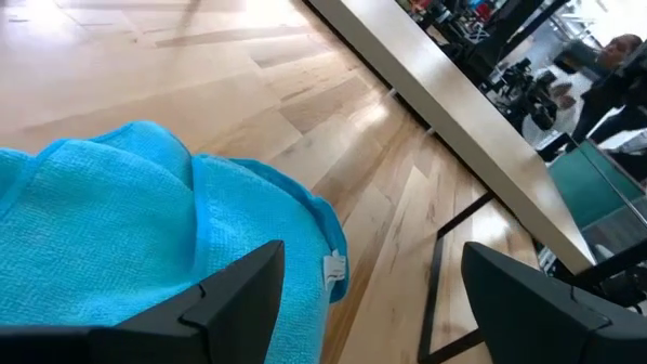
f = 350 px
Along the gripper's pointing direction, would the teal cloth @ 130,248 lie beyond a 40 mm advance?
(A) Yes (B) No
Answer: (A)
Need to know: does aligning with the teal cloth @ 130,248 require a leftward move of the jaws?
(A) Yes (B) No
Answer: (A)
